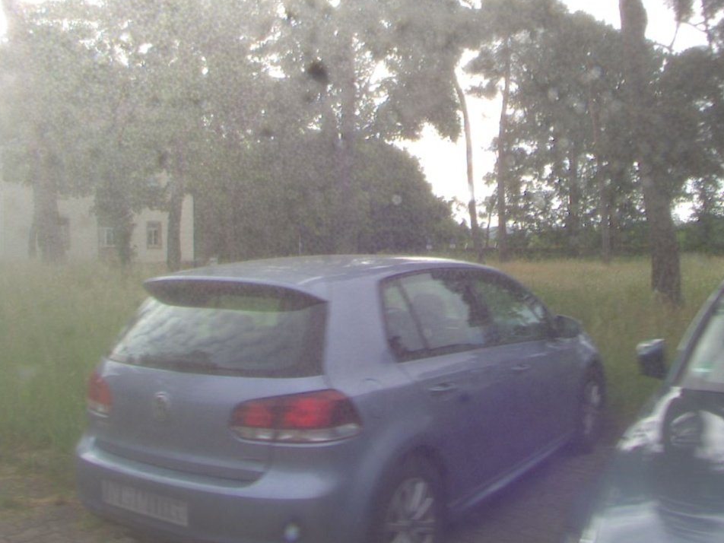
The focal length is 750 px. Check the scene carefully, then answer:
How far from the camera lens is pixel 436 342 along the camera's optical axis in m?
3.90

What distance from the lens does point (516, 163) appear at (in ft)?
170

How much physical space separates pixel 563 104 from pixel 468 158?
15.3 m

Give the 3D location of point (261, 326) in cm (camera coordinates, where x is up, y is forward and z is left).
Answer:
(-24, 344, 45)

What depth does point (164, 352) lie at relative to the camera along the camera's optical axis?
11.7 ft

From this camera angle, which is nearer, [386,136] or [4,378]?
[4,378]

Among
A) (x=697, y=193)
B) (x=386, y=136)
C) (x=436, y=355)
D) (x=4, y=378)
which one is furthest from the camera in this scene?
(x=386, y=136)

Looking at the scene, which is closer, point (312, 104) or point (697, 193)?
point (697, 193)

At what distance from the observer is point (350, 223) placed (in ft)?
73.9

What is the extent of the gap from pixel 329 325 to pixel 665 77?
5850 mm

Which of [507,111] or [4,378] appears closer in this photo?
[4,378]

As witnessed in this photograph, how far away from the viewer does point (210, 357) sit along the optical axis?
3.44m

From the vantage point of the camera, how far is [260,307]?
335 centimetres

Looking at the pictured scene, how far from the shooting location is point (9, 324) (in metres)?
7.18

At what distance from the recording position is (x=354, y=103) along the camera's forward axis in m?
22.5

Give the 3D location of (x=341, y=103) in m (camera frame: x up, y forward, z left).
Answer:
(5.23, 24.22, 0.64)

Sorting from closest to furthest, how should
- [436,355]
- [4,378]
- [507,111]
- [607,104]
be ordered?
[436,355], [4,378], [607,104], [507,111]

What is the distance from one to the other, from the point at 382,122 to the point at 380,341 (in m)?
21.9

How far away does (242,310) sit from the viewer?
337 cm

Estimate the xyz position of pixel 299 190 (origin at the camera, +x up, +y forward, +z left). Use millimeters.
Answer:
(2385, 22950, 1887)

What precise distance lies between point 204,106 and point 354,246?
239 inches

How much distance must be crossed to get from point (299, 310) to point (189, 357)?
0.55 metres

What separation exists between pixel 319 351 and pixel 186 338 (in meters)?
1.26
